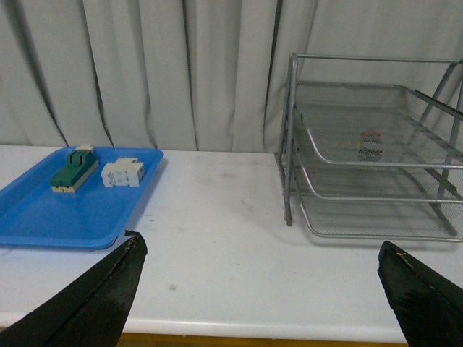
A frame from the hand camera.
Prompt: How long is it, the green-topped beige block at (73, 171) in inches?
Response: 4.8 inches

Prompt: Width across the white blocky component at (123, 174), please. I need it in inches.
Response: 3.3 inches

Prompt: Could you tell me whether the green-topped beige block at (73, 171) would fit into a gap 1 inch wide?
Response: no

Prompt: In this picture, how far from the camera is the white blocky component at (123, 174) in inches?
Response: 23.1 inches

